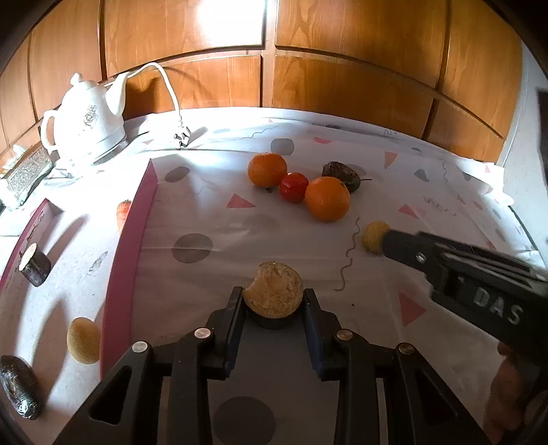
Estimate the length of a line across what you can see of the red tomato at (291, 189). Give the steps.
Real span: about 2.8 cm
Endpoints: (288, 201), (297, 172)
Span in pixels = sqrt((297 - 288)^2 + (201 - 172)^2) = 30 px
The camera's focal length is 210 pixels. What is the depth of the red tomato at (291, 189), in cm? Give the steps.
Distance = focal length * real span / span in pixels = 210 * 2.8 / 30 = 19.6 cm
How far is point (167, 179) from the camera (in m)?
0.21
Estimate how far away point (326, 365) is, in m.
0.07
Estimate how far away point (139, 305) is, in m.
0.11
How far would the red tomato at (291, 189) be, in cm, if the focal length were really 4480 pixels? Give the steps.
Distance = focal length * real span / span in pixels = 4480 * 2.8 / 30 = 418.1 cm
